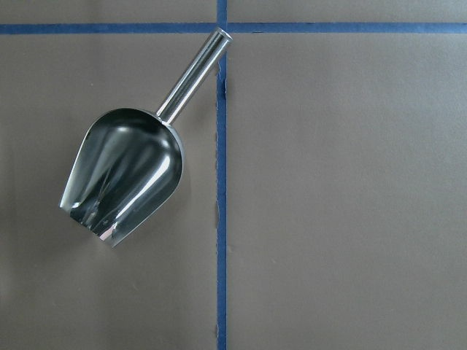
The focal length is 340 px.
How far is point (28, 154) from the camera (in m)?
0.354
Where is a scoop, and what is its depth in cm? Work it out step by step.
Location: (127, 170)
Edges: (82, 225), (226, 33)
Size in the image = sqrt((226 - 82)^2 + (225 - 33)^2) = 240 px
True size: about 23.3 cm
Depth = focal length * true size / size in the image = 340 * 23.3 / 240 = 33.0 cm
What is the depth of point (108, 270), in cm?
36.5
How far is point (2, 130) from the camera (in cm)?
35.2
